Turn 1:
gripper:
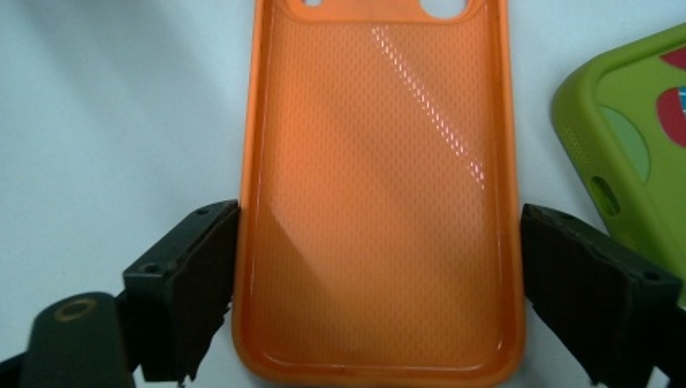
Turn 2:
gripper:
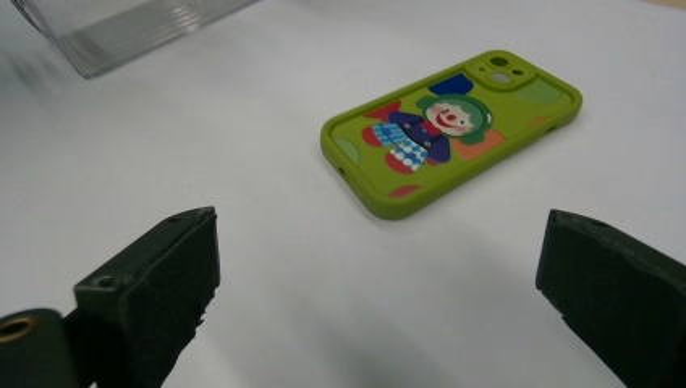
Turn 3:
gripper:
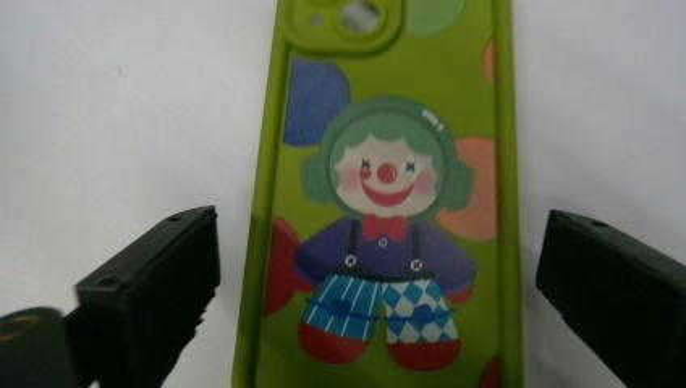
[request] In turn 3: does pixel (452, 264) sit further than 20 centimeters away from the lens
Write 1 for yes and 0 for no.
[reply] 0
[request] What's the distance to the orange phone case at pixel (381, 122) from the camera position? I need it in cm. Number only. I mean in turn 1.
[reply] 9.3
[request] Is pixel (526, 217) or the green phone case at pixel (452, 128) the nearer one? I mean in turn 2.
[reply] pixel (526, 217)
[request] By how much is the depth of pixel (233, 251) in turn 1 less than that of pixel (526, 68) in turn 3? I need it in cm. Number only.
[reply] 3.0
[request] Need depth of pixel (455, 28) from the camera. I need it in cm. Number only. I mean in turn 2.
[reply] 28.1
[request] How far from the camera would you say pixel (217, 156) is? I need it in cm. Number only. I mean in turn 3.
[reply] 11.6
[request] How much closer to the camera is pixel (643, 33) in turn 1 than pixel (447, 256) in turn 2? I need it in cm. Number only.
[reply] 5.0
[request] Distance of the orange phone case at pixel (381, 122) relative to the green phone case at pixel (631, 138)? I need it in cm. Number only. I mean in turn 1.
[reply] 6.9
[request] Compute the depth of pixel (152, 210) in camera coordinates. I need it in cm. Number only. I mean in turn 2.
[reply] 19.2
